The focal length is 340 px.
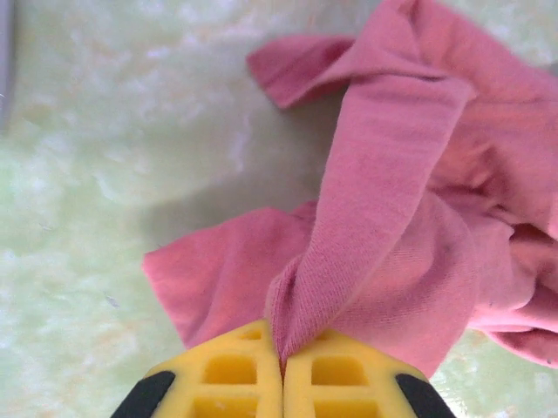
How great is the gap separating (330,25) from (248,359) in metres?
0.227

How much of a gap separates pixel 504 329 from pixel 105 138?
0.929ft

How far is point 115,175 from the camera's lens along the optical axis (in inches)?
8.44

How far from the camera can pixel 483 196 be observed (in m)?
0.224

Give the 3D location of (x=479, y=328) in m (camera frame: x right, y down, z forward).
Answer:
(0.132, 0.079, 0.223)

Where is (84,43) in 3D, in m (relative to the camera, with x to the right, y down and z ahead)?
(-0.124, -0.105, 0.216)

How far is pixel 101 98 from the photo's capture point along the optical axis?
0.216m

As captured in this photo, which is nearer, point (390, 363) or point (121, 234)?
point (390, 363)

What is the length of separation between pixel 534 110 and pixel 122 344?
0.970ft

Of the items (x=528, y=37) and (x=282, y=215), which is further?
(x=528, y=37)

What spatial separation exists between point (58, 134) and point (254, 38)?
13.9 centimetres

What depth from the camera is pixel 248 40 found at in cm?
22.6

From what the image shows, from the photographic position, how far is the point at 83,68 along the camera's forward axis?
8.49 inches

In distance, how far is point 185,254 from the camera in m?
0.201

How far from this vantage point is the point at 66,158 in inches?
8.36

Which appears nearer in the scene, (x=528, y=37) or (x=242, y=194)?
(x=242, y=194)

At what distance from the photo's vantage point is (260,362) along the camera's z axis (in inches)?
2.69
